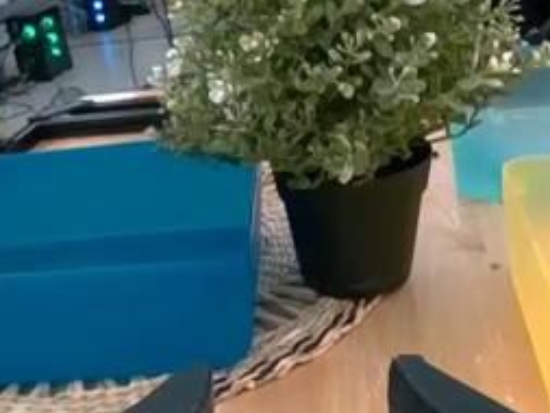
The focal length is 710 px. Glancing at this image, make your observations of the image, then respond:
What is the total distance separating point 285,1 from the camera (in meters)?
0.312

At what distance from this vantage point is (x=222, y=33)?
33.2 cm

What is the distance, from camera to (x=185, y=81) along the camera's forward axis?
0.338 m

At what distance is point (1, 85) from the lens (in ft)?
13.641

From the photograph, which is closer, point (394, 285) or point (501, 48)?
point (501, 48)

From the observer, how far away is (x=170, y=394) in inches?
3.53

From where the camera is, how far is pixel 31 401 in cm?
34.7

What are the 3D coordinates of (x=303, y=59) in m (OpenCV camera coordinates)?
(0.012, -0.064, 0.317)

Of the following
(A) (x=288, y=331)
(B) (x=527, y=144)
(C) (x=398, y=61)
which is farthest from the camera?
(B) (x=527, y=144)

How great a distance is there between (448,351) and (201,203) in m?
0.211

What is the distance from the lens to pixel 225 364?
1.173 ft

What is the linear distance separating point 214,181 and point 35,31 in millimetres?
4130

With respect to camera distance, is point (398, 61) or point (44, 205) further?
point (44, 205)

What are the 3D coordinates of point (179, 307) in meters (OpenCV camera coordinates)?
(-0.047, 0.049, 0.336)

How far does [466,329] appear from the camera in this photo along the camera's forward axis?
373mm

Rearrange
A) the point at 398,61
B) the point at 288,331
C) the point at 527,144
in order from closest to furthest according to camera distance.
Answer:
1. the point at 398,61
2. the point at 288,331
3. the point at 527,144

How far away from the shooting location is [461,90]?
12.79 inches

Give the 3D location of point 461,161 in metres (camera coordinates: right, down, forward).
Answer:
(0.126, -0.029, 0.492)

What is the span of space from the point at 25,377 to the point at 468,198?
12.94 inches

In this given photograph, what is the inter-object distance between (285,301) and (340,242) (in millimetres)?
55

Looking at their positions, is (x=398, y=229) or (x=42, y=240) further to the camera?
(x=42, y=240)

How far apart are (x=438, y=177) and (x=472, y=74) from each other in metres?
0.246

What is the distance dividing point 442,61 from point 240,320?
15.1 centimetres
